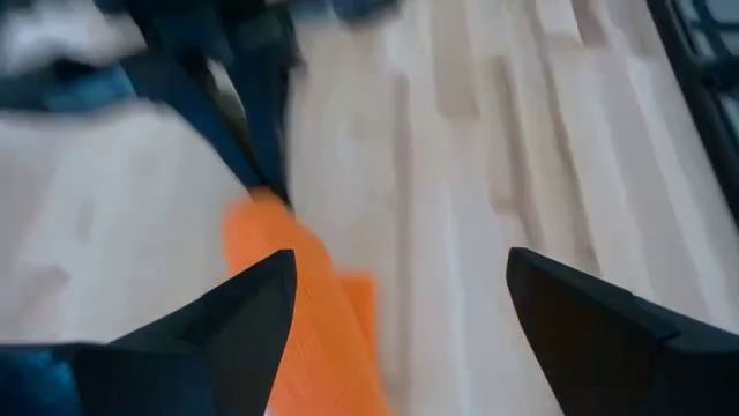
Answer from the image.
closer one? point (125, 325) / point (118, 22)
Point (118, 22).
Nearer to camera: point (688, 120), or point (400, 205)?
Point (400, 205).
Distance of point (715, 108) from camera < 0.3 metres?
No.
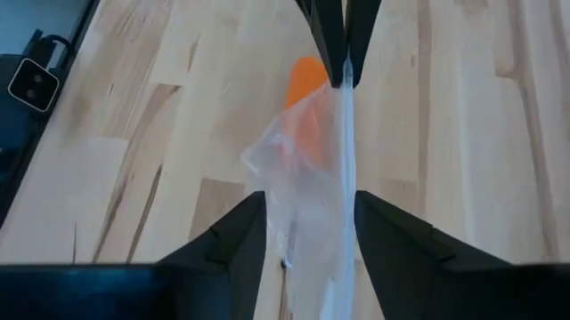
closer one? point (89, 54) / the bag near (304, 151)
The bag near (304, 151).
Distance of point (461, 254) from camera < 0.025 metres?
No.
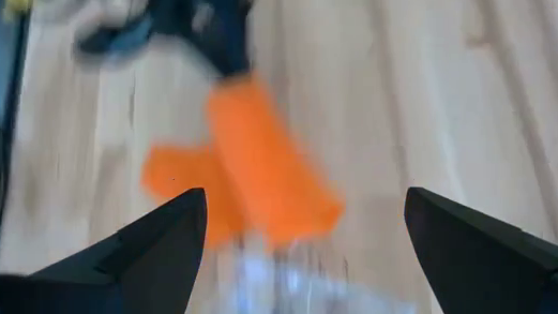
closer one? point (168, 219) / point (256, 16)
Point (168, 219).
Distance of point (152, 235) from camera < 0.2 metres?
Yes.
